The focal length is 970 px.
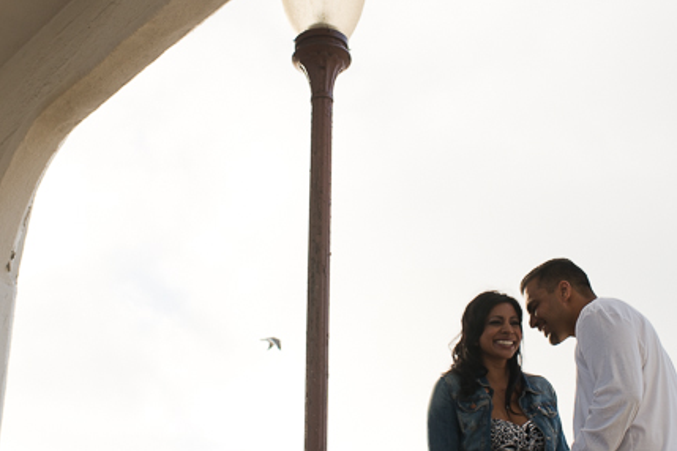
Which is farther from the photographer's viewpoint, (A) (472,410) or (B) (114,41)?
(B) (114,41)

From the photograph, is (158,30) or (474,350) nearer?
(474,350)

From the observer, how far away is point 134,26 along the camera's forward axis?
13.1 feet

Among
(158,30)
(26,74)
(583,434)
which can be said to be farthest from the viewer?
(26,74)

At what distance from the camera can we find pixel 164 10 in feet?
12.7

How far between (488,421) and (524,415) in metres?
0.18

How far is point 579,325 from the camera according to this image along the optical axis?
108 inches

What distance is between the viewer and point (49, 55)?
15.0 feet

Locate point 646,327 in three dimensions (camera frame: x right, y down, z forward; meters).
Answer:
(0.88, 0.29, 2.72)

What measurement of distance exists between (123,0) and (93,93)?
498mm

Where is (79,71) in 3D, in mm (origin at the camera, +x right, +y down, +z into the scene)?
(-1135, -676, 4319)

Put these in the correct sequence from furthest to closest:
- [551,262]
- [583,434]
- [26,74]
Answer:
[26,74] > [551,262] > [583,434]

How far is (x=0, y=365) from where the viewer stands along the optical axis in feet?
15.0

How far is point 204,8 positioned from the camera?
12.7ft

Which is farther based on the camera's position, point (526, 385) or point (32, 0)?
point (32, 0)

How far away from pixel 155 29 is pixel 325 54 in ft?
3.18

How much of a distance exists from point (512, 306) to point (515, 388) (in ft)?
0.89

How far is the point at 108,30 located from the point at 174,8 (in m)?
0.46

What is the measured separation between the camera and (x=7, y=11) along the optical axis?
4.62 m

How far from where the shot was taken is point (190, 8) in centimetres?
385

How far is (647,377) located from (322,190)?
1.15 m

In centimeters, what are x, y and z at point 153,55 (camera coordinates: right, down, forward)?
(-78, -72, 414)

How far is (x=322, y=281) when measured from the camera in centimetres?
298
